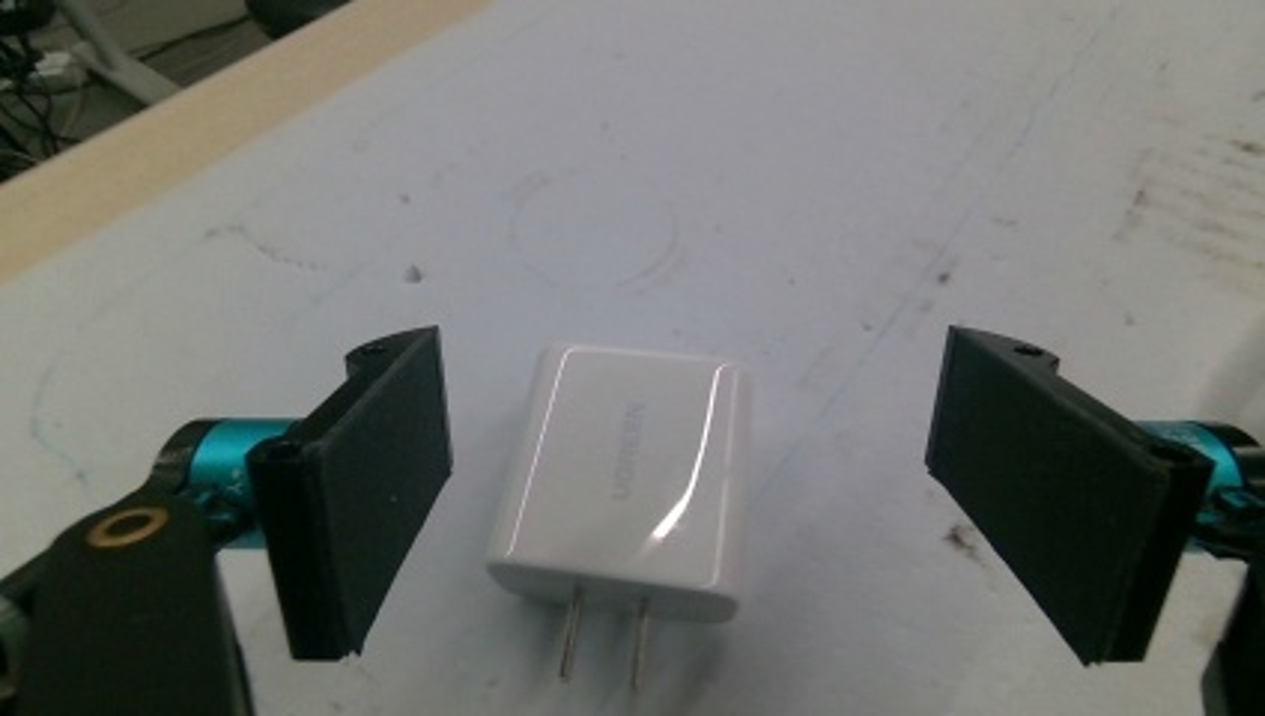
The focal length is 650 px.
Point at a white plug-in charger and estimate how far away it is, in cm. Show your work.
Position in the image: (622, 505)
Opposite edges: (501, 507), (739, 529)
Span in the image = √((739 − 501)² + (529 − 507)²) = 239 px
Real span ≈ 4.4 cm
Depth = focal length × real span / span in the image = 650 × 4.4 / 239 = 12.0 cm
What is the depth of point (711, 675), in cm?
12.8
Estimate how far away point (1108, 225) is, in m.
0.192
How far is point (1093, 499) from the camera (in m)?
0.072
